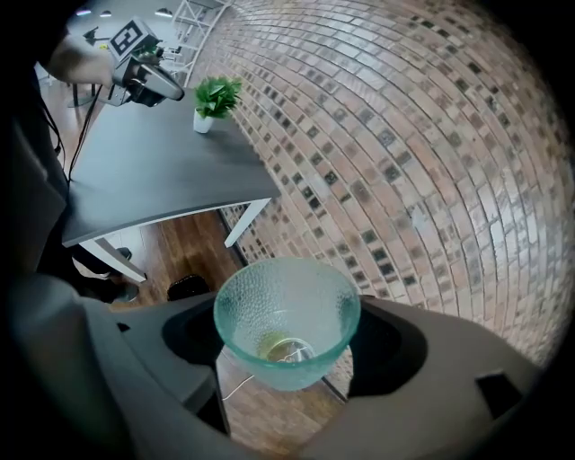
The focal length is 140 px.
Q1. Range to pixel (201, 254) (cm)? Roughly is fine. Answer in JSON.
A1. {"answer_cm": 96}

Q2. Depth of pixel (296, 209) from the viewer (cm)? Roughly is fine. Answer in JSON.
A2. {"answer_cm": 63}

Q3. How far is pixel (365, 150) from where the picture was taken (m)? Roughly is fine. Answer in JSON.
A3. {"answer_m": 0.38}

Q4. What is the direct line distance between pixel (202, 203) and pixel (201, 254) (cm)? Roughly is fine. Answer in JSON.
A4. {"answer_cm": 78}

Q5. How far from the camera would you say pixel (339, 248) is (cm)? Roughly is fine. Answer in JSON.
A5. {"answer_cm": 54}

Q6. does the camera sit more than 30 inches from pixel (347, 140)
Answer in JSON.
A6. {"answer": false}

